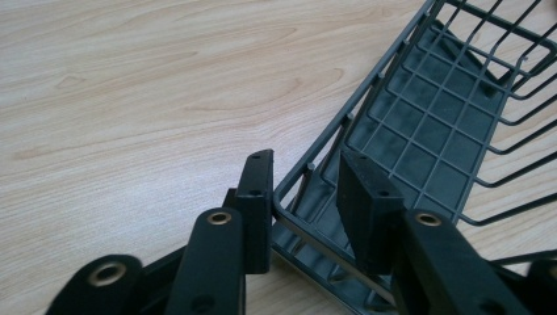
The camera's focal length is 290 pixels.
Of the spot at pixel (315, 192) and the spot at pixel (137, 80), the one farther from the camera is the spot at pixel (137, 80).
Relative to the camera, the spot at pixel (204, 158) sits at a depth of 205 mm.
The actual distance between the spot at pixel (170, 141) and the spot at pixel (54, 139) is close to 80 mm.
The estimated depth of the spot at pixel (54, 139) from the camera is 200 mm.
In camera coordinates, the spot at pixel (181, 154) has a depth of 205 mm.
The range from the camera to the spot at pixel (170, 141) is 209 mm.
